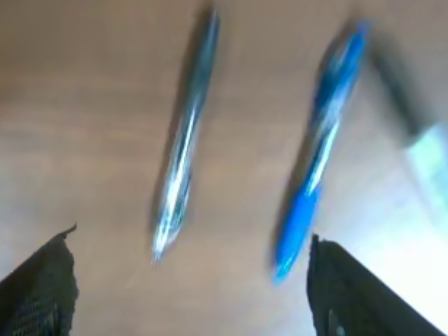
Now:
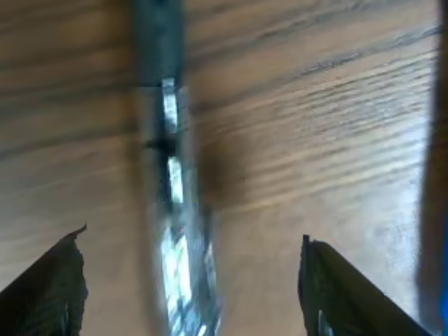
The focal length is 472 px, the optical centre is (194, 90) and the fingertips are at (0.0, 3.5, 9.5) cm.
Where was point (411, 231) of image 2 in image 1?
[271, 213]
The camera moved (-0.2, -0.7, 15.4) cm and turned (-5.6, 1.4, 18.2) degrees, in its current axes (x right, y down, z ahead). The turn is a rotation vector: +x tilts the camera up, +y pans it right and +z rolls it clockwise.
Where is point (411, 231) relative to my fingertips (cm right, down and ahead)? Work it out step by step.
Same point in image 1: (271, 213)
Lens distortion: small
Without the rotation = (271, 213) rotated by (5.6, -1.4, -18.2) degrees = (285, 138)
Parallax in x = 285 - 411 = -126 px
Pixels from centre = 285 - 194 = 91 px
Depth = (focal length * move right - pixels from centre * move ahead) / parallax = (472 * (-0.2) - 91 * 15.4) / (-126) = (-94.4 - 1401.4) / (-126) = -1495.8 / (-126) = 11.9 cm
Right of the camera = (x - centre x) * depth / focal length = (411 - 194) * 11.9 / 472 = 5.5 cm
Down from the camera = (y - centre y) * depth / focal length = (231 - 90) * 11.9 / 472 = 3.6 cm
Offset = (right, down, depth) - fingertips = (5.5, 3.6, 11.9) - (0.0, 3.5, 9.5) = (5.5, 0.1, 2.4) cm
Would the fingertips close on that exact spot? no
